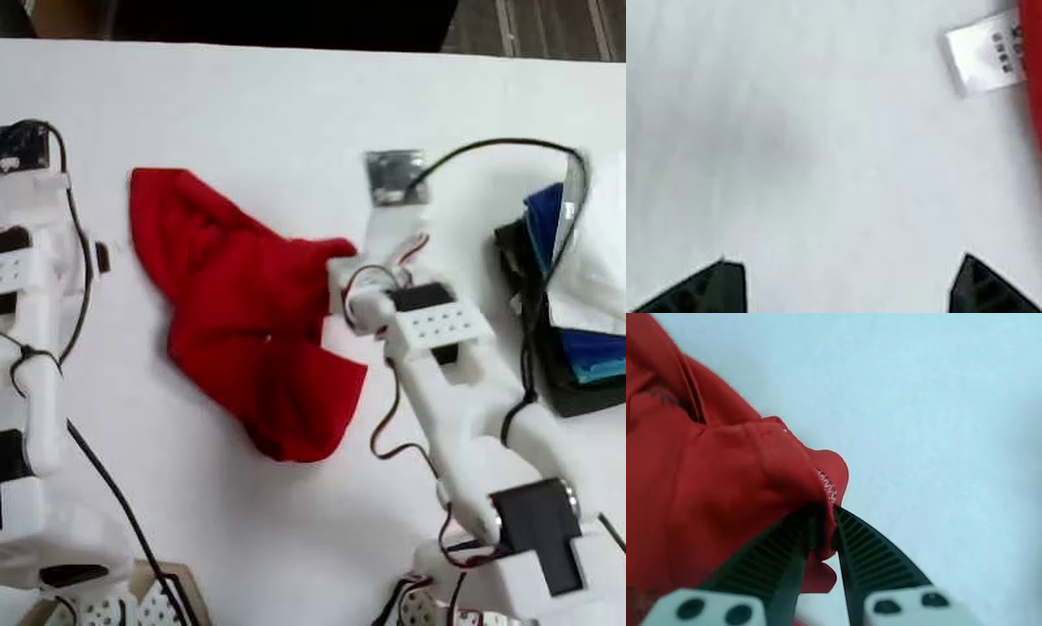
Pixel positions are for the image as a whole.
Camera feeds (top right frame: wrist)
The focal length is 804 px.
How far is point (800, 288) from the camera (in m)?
0.175
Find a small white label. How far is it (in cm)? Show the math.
Pixel: (989, 52)
Opposite edges: (950, 68), (1021, 44)
Apparent size = sqrt((1021 - 950)**2 + (68 - 44)**2) = 75 px
Actual size ~ 1.7 cm
Depth = focal length * actual size / apparent size = 804 * 1.7 / 75 = 18.2 cm
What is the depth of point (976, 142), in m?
0.177
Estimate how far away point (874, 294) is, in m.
0.175
